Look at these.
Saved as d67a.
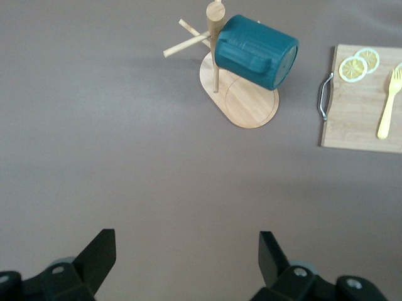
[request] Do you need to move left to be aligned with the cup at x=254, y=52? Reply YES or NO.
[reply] NO.
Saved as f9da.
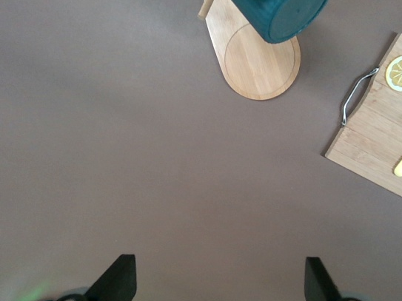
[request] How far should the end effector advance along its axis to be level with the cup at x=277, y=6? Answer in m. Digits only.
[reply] 0.076
